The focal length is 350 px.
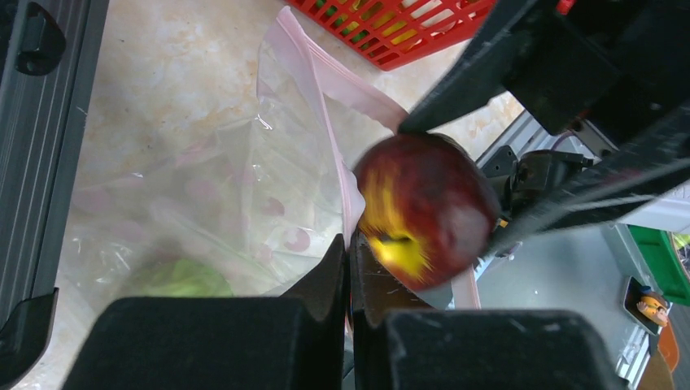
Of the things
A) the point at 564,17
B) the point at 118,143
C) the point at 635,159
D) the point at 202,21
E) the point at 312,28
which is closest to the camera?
the point at 635,159

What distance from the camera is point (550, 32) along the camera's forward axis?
169 millimetres

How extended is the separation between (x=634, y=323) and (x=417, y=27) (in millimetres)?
770

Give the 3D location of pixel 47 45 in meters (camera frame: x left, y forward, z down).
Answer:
(0.143, 0.164, -0.070)

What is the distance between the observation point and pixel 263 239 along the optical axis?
38.4 centimetres

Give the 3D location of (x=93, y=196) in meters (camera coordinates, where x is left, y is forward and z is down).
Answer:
(0.234, 0.317, 0.001)

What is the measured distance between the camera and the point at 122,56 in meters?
0.334

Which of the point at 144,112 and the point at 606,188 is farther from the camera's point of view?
the point at 144,112

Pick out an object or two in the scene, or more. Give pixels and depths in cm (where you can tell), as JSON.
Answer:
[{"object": "single bag", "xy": [203, 187], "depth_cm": 36.1}, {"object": "pink zipper", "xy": [321, 97]}]

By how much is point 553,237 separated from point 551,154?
0.263 meters

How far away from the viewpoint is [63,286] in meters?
0.303

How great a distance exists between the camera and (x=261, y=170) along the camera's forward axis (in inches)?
15.30

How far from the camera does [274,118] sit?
1.296ft

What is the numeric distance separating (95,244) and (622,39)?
0.398 m

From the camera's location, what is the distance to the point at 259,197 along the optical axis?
1.266 feet

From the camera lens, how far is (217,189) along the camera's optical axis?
367 mm

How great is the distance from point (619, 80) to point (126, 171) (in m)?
0.374

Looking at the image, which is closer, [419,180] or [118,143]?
[419,180]
